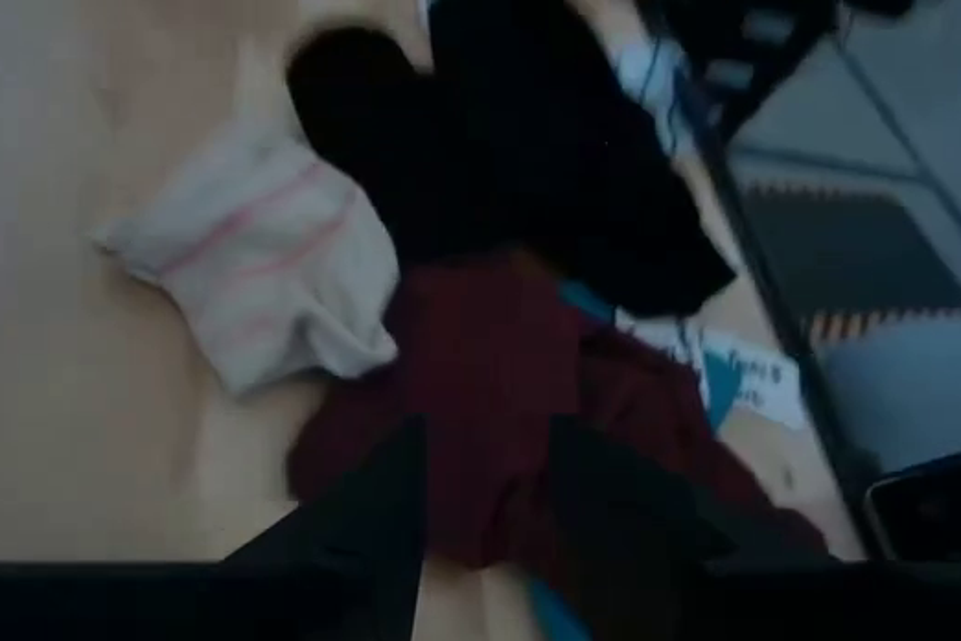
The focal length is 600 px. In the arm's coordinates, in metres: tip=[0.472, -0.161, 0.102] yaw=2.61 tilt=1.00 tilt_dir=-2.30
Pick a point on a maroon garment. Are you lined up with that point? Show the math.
Maroon garment: pixel (523, 369)
Where the gripper would land, going straight down: (387, 566)
Gap right in the picture ≈ 0.034 m
Gap up in the picture ≈ 0.053 m
Picture right, in the arm's axes = (cos(yaw), sin(yaw)) = (cos(2.61), sin(2.61)) = (-0.862, 0.507)
Picture up, in the arm's axes = (-sin(yaw), cos(yaw)) = (-0.507, -0.862)
Move = gap right * picture right + gap up * picture up = 0.034 * (-0.862, 0.507) + 0.053 * (-0.507, -0.862) = (-0.056, -0.028) m
Goal = tip + move = (0.472, -0.161) + (-0.056, -0.028) = (0.416, -0.189) m
Length of the move = sqrt((-0.056)^2 + (-0.028)^2) = 0.063 m
Lined up (within 0.02 m)? 0.063 >= 0.02, so no
